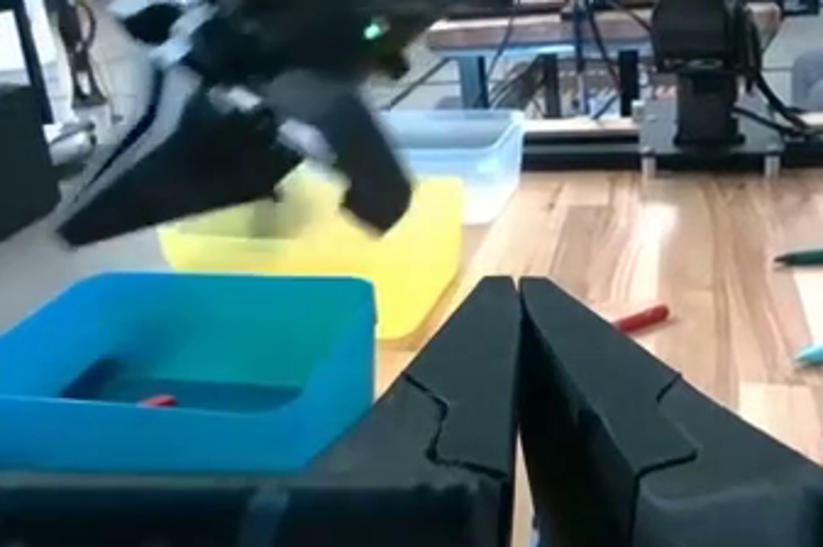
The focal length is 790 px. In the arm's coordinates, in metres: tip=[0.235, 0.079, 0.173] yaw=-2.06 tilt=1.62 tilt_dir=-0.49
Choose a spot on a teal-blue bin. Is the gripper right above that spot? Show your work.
Teal-blue bin: pixel (169, 372)
Going straight down, the gripper lands: below the image
Error right in the image ~ -0.202 m
Error up in the image ~ 0.315 m
Image right, in the arm's axes = (cos(yaw), sin(yaw)) = (cos(-2.06), sin(-2.06)) = (-0.470, -0.883)
Image up, in the arm's axes = (-sin(yaw), cos(yaw)) = (0.883, -0.470)
Move = error right * image right + error up * image up = -0.202 * (-0.470, -0.883) + 0.315 * (0.883, -0.470) = (0.373, 0.030) m
Goal = tip + move = (0.235, 0.079) + (0.373, 0.030) = (0.608, 0.109) m
Length of the move = sqrt(0.373**2 + 0.030**2) = 0.374 m
Lined up (within 0.02 m)? 0.374 >= 0.02, so no
